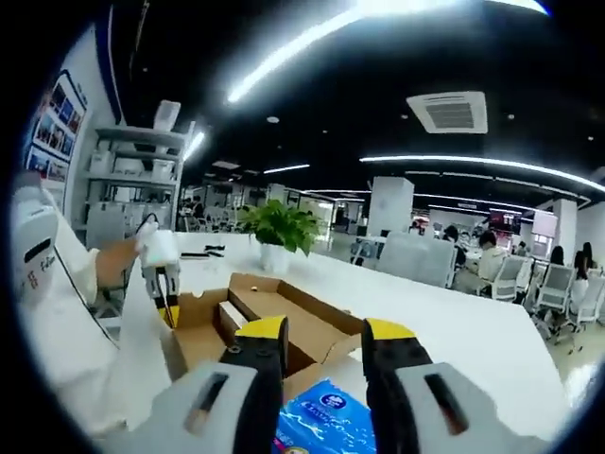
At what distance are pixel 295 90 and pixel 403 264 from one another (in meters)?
2.53

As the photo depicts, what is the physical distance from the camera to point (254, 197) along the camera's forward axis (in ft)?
17.34

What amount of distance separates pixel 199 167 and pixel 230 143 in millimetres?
1429

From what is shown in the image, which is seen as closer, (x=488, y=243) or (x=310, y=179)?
(x=488, y=243)

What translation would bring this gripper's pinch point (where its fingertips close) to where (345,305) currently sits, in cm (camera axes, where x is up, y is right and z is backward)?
(-19.4, 7.7, -49.6)

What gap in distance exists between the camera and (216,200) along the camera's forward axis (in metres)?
5.12

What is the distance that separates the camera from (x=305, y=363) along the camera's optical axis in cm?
23.3

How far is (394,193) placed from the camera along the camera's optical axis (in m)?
5.00

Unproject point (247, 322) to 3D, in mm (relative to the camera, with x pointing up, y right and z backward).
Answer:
(-173, -135, -331)

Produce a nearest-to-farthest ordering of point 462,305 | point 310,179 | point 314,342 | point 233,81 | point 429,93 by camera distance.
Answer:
point 314,342
point 462,305
point 429,93
point 233,81
point 310,179

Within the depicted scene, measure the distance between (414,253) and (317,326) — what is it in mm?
929

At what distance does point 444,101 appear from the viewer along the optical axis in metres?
1.54

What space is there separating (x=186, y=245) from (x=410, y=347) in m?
1.34

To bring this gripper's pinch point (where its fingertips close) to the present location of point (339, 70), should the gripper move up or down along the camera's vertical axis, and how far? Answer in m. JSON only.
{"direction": "up", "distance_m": 1.885}

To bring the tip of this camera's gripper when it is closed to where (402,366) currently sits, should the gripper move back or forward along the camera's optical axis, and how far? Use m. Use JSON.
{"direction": "back", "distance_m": 0.067}

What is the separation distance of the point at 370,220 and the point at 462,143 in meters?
3.25

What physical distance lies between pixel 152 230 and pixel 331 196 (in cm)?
503.7

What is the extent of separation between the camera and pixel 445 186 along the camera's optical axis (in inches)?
170.49

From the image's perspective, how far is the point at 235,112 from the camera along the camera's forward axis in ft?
9.27

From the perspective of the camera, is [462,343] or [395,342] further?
[462,343]

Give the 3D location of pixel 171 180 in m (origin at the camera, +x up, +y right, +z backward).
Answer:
(0.592, -1.731, -1.818)

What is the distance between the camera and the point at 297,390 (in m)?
0.19

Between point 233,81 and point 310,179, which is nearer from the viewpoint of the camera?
point 233,81

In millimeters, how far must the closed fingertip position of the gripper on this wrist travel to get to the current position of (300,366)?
184

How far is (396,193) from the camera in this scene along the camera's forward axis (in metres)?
4.99

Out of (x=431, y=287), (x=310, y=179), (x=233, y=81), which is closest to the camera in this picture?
(x=431, y=287)

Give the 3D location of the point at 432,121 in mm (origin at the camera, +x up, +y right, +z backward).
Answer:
(1435, 1495, -2025)
